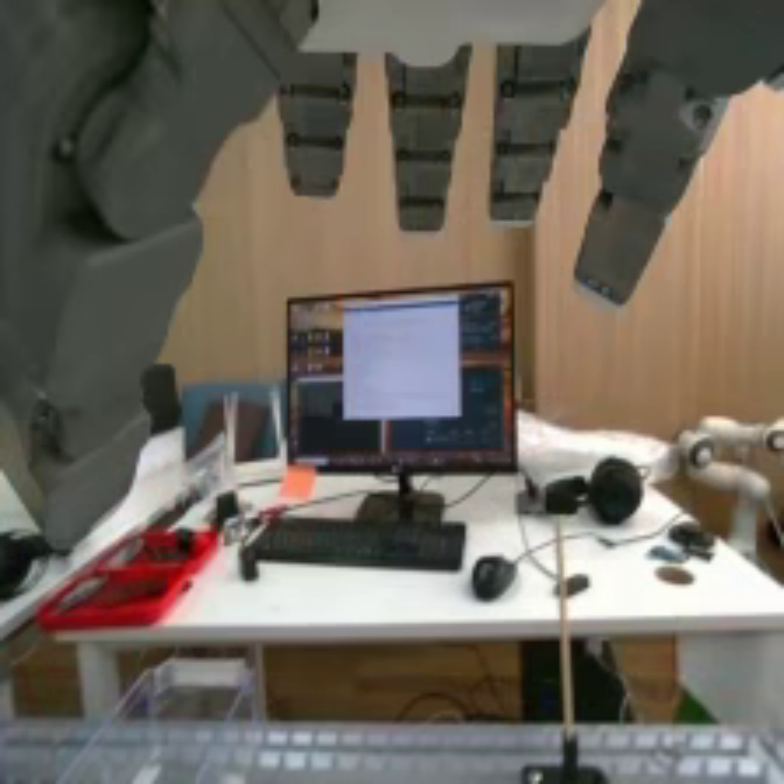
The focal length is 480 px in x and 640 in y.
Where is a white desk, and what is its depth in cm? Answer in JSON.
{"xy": [351, 603], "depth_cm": 79.3}
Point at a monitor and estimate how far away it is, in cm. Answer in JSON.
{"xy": [397, 376], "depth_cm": 110.0}
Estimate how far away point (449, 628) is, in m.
0.73
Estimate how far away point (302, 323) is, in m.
1.15
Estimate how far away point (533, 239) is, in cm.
243.3
